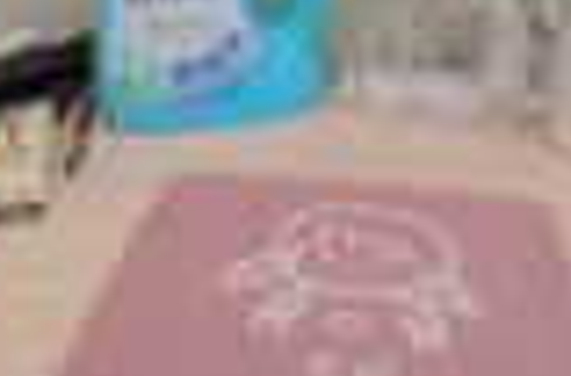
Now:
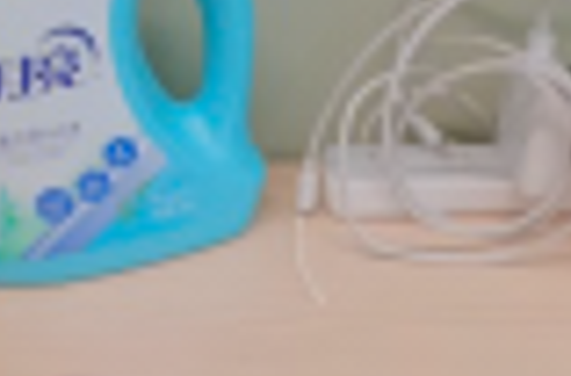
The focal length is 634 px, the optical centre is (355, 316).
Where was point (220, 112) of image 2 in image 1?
[294, 29]
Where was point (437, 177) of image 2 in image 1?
[433, 80]
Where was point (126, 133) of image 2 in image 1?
[238, 29]
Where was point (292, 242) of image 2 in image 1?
[336, 117]
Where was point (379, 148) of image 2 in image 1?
[396, 65]
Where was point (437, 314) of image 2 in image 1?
[430, 154]
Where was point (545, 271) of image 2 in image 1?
[505, 141]
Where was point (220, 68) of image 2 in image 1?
[296, 0]
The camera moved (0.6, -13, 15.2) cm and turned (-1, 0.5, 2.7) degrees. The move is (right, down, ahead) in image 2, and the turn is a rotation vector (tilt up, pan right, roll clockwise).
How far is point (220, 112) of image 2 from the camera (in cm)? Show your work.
In image 1: (294, 29)
Lens distortion: too large to triangulate
Estimated depth ≈ 31.3 cm
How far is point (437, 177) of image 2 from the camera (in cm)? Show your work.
In image 1: (433, 80)
Lens distortion: too large to triangulate
Estimated depth ≈ 35.6 cm
